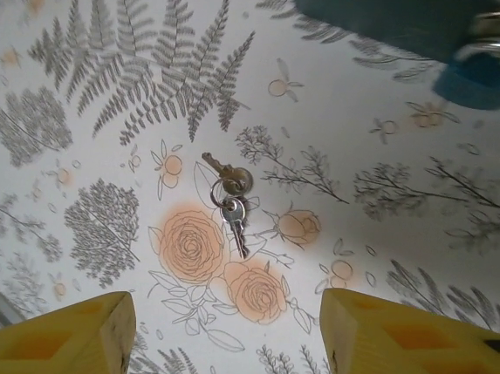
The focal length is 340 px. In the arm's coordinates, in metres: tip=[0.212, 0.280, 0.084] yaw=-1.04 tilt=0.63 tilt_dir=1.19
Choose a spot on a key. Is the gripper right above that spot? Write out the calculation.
Key: pixel (233, 211)
Going straight down, the gripper lands at: (287, 258)
Error right in the picture ≈ -0.027 m
Error up in the picture ≈ 0.022 m
Picture right, in the arm's axes = (cos(yaw), sin(yaw)) = (cos(-1.04), sin(-1.04)) = (0.506, -0.862)
Picture up, in the arm's axes = (-sin(yaw), cos(yaw)) = (0.862, 0.506)
Move = error right · picture right + error up · picture up = -0.027 · (0.506, -0.862) + 0.022 · (0.862, 0.506) = (0.005, 0.034) m
Target = tip + move = (0.212, 0.280) + (0.005, 0.034) = (0.217, 0.314) m
Length of the move = √(0.005² + 0.034²) = 0.034 m
Lined up (within 0.02 m)? 0.034 ≥ 0.02, so no
